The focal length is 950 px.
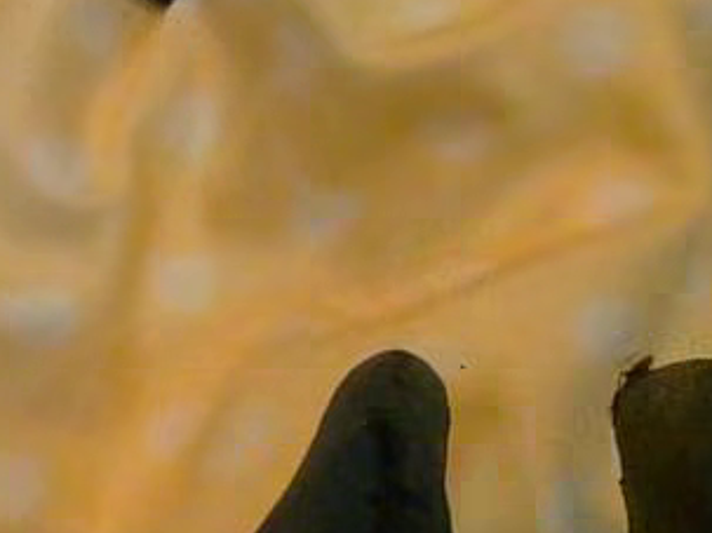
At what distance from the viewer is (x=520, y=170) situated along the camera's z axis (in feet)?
0.561

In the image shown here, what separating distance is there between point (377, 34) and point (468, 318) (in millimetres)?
55

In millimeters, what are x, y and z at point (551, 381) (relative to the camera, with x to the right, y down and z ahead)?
(30, 18, 146)

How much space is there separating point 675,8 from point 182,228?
103 millimetres

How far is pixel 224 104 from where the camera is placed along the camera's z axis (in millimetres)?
171

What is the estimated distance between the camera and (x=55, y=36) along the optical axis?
18.5cm

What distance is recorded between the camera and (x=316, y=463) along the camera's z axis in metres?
0.080

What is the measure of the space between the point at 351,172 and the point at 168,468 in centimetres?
5.9

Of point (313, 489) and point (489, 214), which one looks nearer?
point (313, 489)

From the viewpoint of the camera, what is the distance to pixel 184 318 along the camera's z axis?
0.522 ft

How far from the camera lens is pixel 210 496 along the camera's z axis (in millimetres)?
141

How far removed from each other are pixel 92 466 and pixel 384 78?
8.0 cm

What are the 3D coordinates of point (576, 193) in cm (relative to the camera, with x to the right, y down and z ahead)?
(4.0, -1.3, 17.0)

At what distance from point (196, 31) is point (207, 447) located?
0.244ft

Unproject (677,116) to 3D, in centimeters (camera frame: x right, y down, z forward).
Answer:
(6.0, -2.8, 17.4)

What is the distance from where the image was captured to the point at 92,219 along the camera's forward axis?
16.3 cm

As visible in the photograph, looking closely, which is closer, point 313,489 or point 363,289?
point 313,489

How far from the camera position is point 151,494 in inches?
5.63

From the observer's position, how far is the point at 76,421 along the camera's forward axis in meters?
0.149
